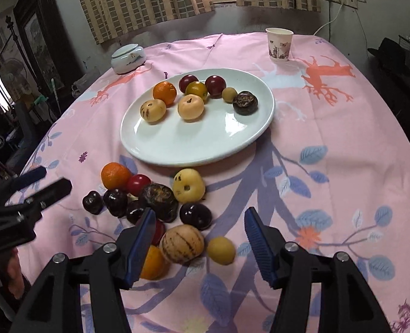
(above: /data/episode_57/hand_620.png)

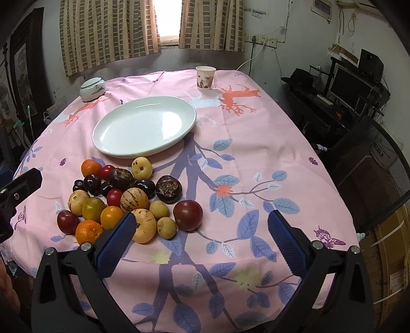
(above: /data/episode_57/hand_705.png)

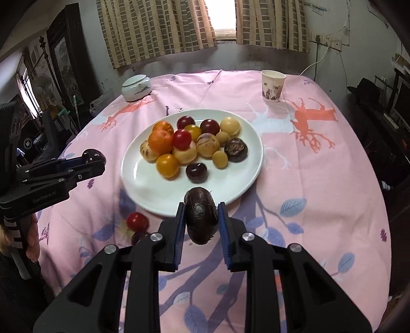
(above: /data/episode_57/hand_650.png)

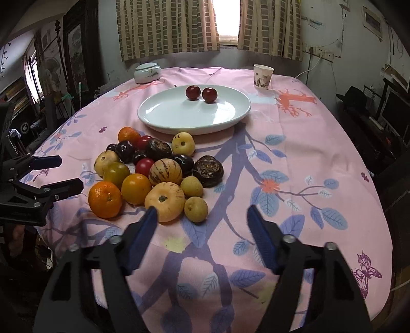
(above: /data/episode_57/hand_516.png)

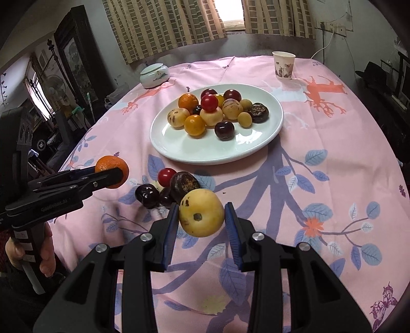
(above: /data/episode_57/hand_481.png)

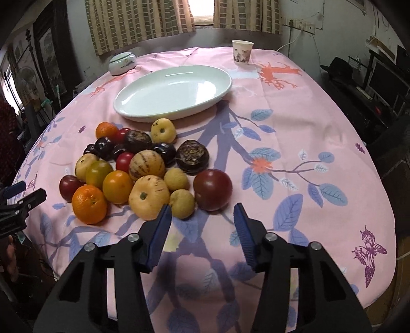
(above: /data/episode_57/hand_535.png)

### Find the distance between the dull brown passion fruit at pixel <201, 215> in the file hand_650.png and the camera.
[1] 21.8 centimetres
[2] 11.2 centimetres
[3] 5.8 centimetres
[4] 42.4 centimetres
2

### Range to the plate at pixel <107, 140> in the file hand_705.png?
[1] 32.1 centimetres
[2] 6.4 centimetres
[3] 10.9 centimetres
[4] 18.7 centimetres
1

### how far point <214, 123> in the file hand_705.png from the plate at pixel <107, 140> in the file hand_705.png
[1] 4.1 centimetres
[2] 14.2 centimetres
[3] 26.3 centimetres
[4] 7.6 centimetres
3

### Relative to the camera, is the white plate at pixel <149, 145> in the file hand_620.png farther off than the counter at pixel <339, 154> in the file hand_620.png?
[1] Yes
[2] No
1

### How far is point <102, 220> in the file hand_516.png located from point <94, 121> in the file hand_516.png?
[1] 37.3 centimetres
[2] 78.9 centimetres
1

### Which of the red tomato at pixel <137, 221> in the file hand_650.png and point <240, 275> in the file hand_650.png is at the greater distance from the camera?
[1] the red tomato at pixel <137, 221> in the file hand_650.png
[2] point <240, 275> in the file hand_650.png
1

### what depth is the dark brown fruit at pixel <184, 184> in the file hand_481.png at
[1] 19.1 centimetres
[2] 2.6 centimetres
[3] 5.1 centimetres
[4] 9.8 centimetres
1

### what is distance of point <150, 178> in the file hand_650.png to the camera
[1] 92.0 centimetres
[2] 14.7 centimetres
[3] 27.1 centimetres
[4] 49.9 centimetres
3

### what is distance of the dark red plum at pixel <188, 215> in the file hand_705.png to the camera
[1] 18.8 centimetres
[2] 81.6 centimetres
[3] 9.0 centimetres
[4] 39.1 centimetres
1

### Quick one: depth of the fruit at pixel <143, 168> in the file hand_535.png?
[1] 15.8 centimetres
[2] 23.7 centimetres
1

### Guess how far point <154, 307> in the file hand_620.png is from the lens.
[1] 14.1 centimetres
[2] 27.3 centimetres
1

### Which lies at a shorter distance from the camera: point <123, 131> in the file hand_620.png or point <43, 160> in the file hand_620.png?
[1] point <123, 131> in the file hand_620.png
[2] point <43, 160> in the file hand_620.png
1

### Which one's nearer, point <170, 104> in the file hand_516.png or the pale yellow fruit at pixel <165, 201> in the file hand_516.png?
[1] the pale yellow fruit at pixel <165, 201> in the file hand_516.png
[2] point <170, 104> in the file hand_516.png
1

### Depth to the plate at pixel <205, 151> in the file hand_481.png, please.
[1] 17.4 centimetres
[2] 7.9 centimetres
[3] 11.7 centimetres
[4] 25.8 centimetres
4

